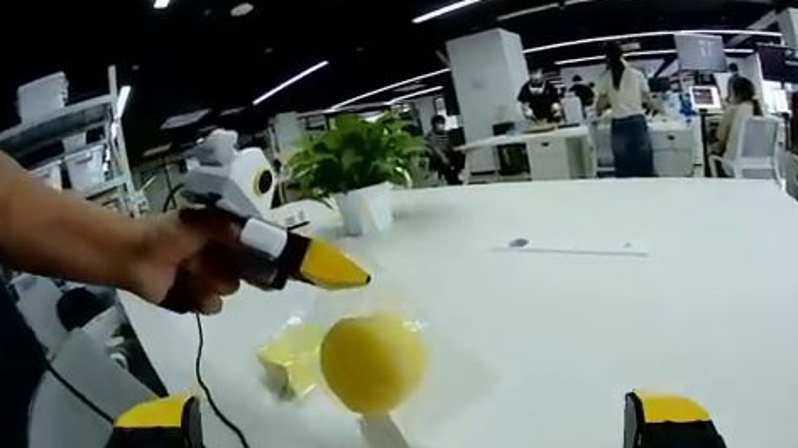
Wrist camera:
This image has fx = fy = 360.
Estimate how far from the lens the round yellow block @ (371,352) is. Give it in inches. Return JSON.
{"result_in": 8.9}

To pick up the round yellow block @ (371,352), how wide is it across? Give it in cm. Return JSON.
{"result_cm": 7.0}

